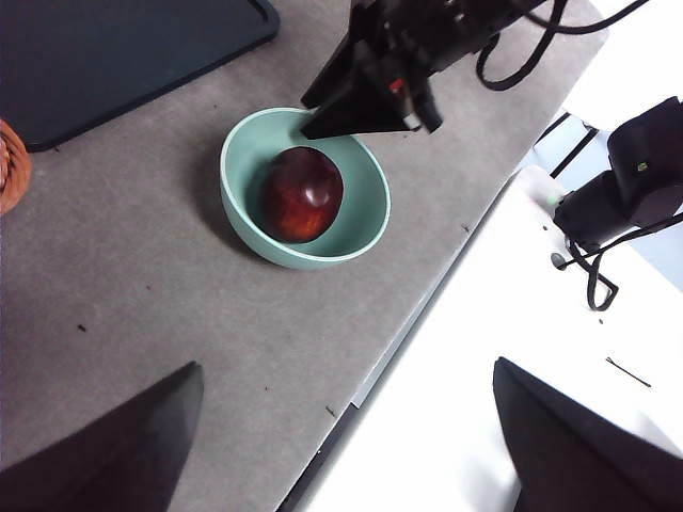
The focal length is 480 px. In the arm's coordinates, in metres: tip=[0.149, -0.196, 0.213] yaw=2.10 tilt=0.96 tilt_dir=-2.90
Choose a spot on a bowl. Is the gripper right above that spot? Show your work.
Bowl: at (233, 160)
Going straight down, the gripper lands at: (224, 475)
Error right in the picture ≈ -0.026 m
Error up in the picture ≈ 0.193 m
Picture right, in the arm's axes = (cos(yaw), sin(yaw)) = (cos(2.10), sin(2.10)) = (-0.505, 0.863)
Picture up, in the arm's axes = (-sin(yaw), cos(yaw)) = (-0.863, -0.505)
Move = error right · picture right + error up · picture up = -0.026 · (-0.505, 0.863) + 0.193 · (-0.863, -0.505) = (-0.153, -0.120) m
Target = tip + move = (0.149, -0.196) + (-0.153, -0.120) = (-0.004, -0.316) m
Length of the move = √((-0.153)² + (-0.120)²) = 0.194 m
Lined up (within 0.02 m)? 0.194 ≥ 0.02, so no
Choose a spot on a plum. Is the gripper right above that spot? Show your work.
Plum: at (301, 194)
Going straight down, the gripper lands at: (224, 475)
Error right in the picture ≈ 0.019 m
Error up in the picture ≈ 0.161 m
Picture right, in the arm's axes = (cos(yaw), sin(yaw)) = (cos(2.10), sin(2.10)) = (-0.505, 0.863)
Picture up, in the arm's axes = (-sin(yaw), cos(yaw)) = (-0.863, -0.505)
Move = error right · picture right + error up · picture up = 0.019 · (-0.505, 0.863) + 0.161 · (-0.863, -0.505) = (-0.149, -0.065) m
Target = tip + move = (0.149, -0.196) + (-0.149, -0.065) = (0.000, -0.261) m
Length of the move = √((-0.149)² + (-0.065)²) = 0.163 m
Lined up (within 0.02 m)? 0.163 ≥ 0.02, so no
